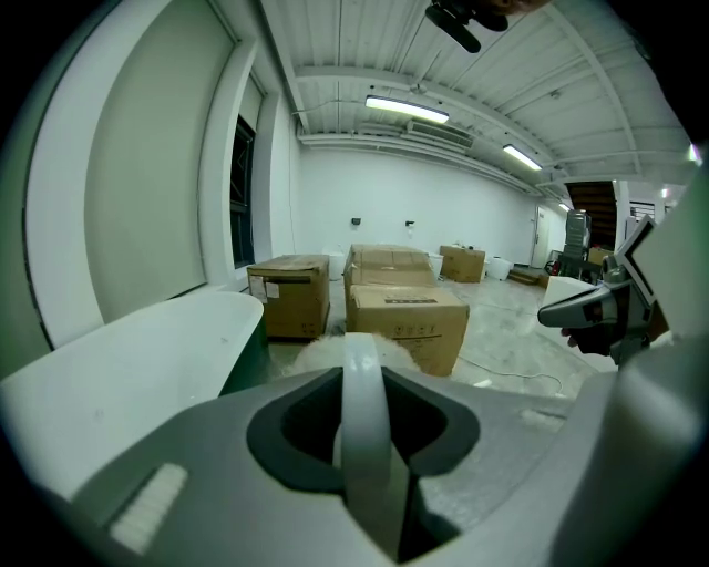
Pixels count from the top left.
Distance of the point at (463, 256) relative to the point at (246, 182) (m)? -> Straight line: 3.37 m.
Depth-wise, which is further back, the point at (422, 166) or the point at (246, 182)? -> The point at (422, 166) is the farther one.
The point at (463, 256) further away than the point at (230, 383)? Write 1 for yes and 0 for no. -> 1
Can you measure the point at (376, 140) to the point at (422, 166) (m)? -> ~1.10 m
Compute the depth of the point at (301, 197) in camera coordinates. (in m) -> Around 2.71 m.
